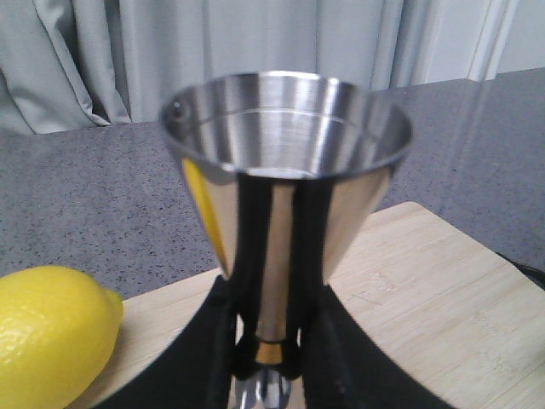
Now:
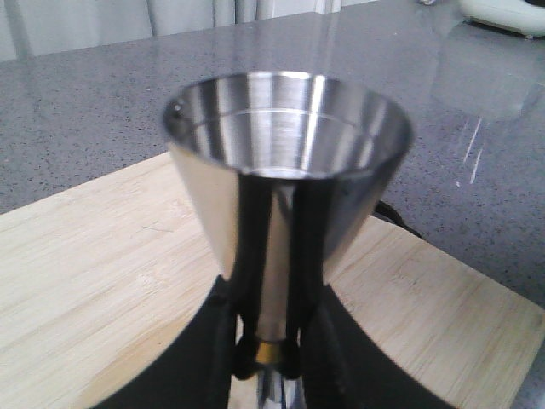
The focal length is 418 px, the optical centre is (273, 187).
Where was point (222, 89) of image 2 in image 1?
moved
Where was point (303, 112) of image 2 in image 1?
moved
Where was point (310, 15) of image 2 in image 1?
[462, 82]
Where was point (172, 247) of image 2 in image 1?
[385, 321]
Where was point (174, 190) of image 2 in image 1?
[373, 260]
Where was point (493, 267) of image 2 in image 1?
out of view
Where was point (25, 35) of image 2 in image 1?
hidden
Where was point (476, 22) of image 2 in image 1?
out of view
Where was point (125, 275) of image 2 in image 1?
hidden
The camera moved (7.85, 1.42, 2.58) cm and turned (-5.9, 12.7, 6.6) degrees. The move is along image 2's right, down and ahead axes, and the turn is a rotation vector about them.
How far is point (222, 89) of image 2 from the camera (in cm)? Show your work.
In image 1: it moved, so can't triangulate
Depth ≈ 10.8 cm
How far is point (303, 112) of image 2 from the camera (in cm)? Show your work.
In image 1: it moved, so can't triangulate
Depth ≈ 11.1 cm
